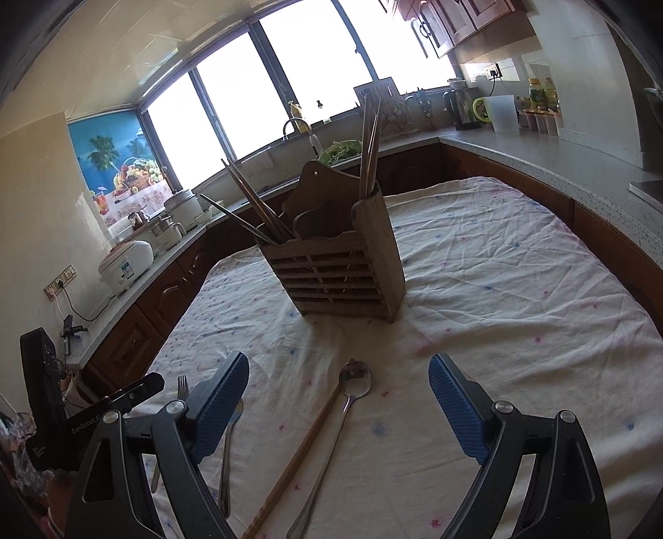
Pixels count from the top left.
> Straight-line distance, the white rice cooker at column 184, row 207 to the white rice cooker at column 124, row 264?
about 734 millimeters
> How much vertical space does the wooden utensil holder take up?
about 125 millimeters
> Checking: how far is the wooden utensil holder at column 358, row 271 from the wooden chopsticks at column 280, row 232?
about 122 millimeters
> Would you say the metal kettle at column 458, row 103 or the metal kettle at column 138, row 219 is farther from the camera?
the metal kettle at column 138, row 219
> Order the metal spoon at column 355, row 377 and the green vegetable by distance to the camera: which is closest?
the metal spoon
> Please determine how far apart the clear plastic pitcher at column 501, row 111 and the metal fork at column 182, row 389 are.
about 1198 millimeters
